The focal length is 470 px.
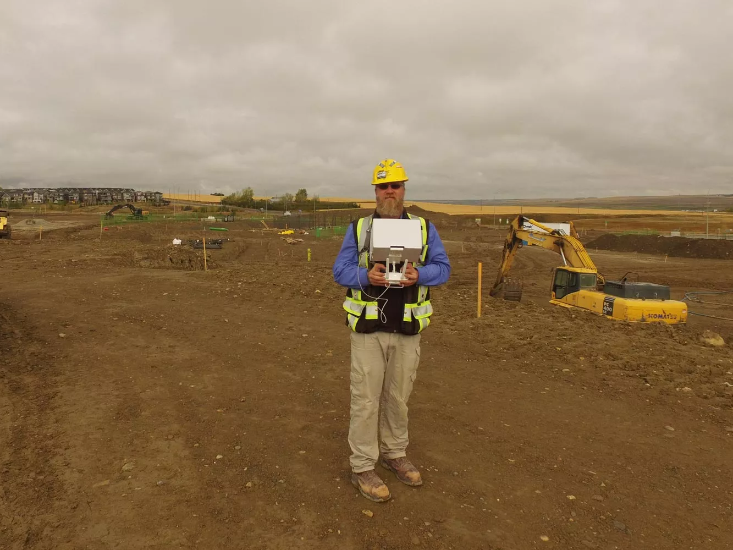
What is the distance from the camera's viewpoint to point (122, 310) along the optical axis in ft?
33.7

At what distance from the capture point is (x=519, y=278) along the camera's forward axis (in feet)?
80.6

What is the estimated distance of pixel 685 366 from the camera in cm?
769

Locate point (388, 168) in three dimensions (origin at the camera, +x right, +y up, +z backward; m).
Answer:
(0.17, 0.81, -3.57)

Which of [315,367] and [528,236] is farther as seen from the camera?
[528,236]

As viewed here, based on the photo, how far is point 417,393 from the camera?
6112mm

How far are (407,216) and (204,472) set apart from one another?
272 cm

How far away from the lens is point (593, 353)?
8.23 m

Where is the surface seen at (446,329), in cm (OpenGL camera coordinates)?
(168, -114, -988)

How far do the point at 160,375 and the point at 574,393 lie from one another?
568 cm

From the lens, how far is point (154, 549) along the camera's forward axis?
10.3 feet

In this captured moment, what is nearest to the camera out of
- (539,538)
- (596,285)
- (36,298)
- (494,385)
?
(539,538)

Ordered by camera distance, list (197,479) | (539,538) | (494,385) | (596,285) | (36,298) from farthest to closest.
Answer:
(596,285) → (36,298) → (494,385) → (197,479) → (539,538)

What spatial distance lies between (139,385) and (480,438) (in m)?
4.25

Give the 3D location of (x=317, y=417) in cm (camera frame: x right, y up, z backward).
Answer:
(-54, -157, -524)

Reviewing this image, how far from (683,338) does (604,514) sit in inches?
331

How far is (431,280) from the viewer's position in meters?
3.51

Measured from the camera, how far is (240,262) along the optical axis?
2428 cm

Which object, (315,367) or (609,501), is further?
(315,367)

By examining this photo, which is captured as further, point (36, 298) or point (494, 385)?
point (36, 298)

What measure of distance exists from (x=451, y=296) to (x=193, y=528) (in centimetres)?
1201

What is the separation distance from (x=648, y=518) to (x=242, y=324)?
25.2 ft

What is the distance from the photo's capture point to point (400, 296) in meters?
3.62
